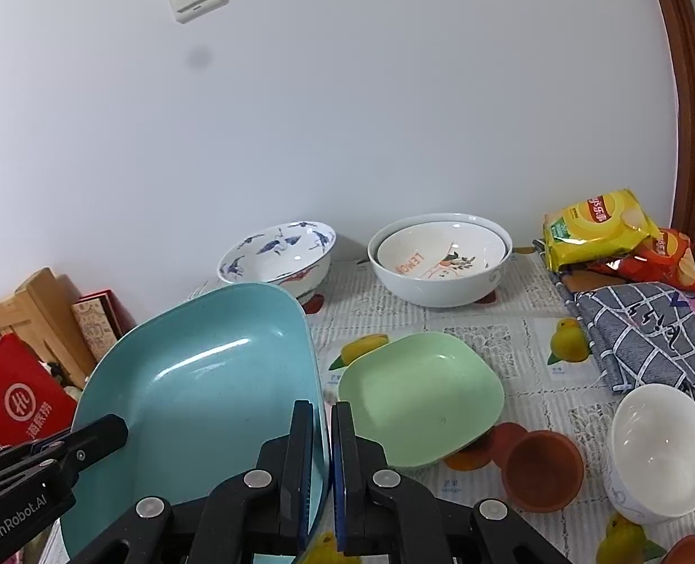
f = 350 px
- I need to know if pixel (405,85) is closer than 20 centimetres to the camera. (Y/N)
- N
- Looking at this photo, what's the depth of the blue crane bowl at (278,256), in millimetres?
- 567 millimetres
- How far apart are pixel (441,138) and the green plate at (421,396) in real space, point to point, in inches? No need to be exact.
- 15 inches
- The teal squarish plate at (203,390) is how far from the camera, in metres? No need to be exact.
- 0.15 metres
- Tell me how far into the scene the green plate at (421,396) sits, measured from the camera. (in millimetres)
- 325 millimetres
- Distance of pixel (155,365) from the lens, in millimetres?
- 166 millimetres
